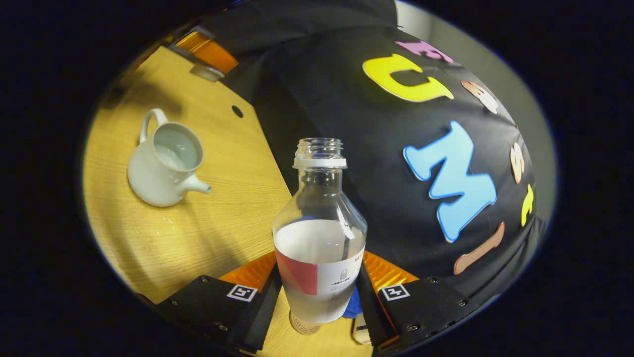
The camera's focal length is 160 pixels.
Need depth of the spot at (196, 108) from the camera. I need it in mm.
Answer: 256 millimeters
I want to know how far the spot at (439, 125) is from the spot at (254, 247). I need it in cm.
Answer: 62.6 centimeters
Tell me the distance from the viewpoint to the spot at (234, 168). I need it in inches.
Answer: 12.3 inches
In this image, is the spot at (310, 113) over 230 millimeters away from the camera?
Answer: yes
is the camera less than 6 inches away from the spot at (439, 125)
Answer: no
